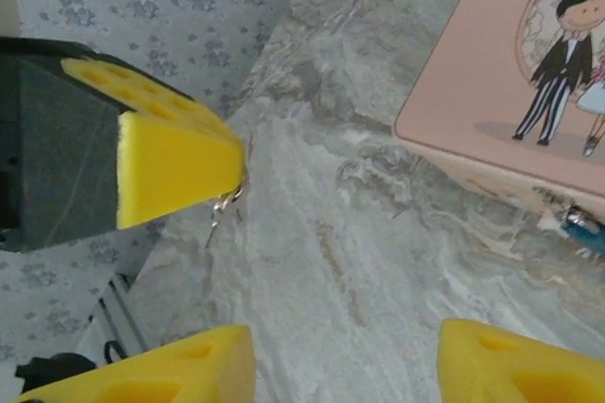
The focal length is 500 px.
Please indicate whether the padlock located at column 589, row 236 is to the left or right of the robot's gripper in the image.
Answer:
right
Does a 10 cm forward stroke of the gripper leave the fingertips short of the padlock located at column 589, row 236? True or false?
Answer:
true
